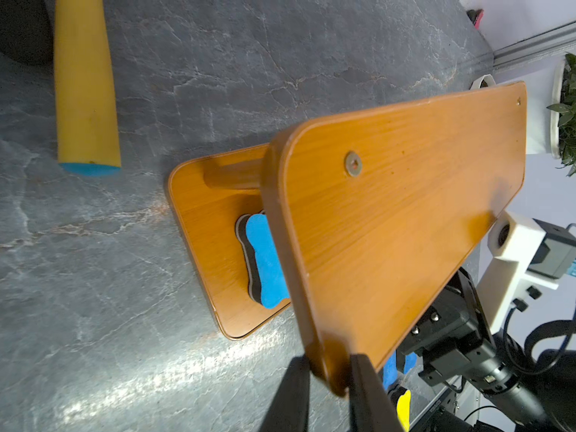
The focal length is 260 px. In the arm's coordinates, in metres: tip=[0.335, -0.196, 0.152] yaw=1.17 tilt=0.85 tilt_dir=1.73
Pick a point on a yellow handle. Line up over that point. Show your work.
Yellow handle: at (87, 133)
Spot straight below the gripper: (202, 290)
Error right in the picture ≈ -0.060 m
Error up in the picture ≈ 0.092 m
Picture right, in the arm's axes = (cos(yaw), sin(yaw)) = (cos(1.17), sin(1.17)) = (0.390, 0.921)
Picture up, in the arm's axes = (-sin(yaw), cos(yaw)) = (-0.921, 0.390)
Move = error right * picture right + error up * picture up = -0.060 * (0.390, 0.921) + 0.092 * (-0.921, 0.390) = (-0.108, -0.019) m
Target = tip + move = (0.335, -0.196) + (-0.108, -0.019) = (0.227, -0.215) m
Distance to move = sqrt((-0.108)^2 + (-0.019)^2) = 0.110 m
Already lined up (within 0.02 m)? 0.110 >= 0.02, so no
